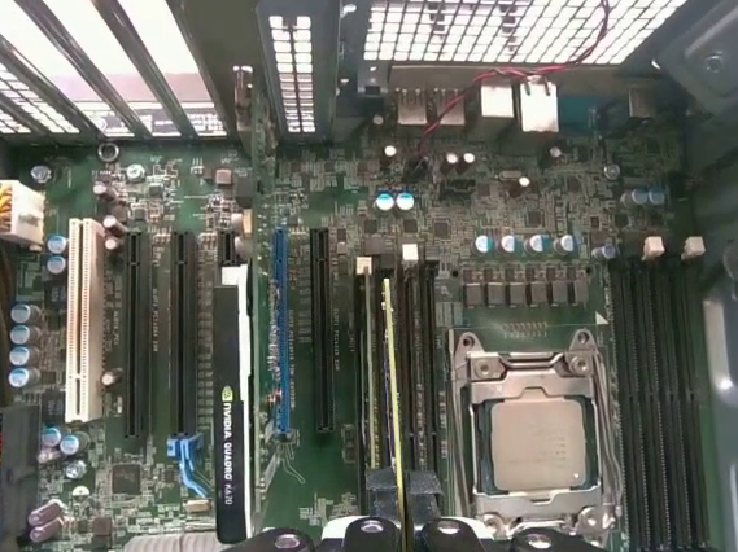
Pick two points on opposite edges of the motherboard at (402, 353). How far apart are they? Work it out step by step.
Real span ≈ 28.0 cm
Edge pixels: (16, 375), (636, 340)
Span in pixels = √((636 − 16)² + (375 − 340)²) = 621 px
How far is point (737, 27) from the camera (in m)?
0.177
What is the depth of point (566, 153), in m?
0.253
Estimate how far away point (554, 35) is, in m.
0.196
